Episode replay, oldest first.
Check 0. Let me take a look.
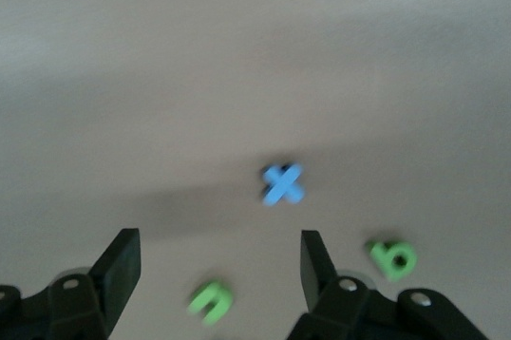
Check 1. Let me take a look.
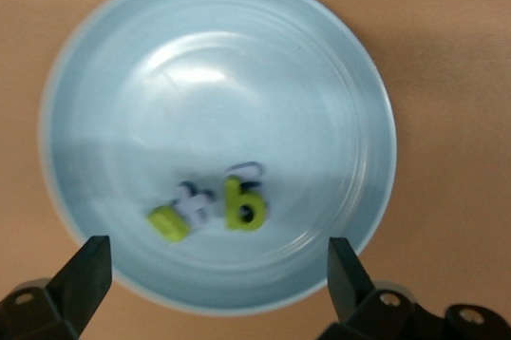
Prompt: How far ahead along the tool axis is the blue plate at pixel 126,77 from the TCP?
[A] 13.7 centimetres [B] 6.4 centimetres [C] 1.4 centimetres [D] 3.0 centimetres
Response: B

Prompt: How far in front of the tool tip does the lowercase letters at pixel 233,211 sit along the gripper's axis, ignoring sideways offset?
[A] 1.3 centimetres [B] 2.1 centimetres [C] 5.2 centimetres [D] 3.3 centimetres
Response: C

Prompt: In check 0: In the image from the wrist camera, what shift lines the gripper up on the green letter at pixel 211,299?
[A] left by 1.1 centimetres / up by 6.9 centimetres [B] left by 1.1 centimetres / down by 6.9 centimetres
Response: B

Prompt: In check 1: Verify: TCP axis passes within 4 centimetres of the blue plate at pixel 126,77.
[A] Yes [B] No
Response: B

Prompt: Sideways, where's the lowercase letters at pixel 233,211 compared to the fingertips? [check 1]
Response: right by 0.5 centimetres

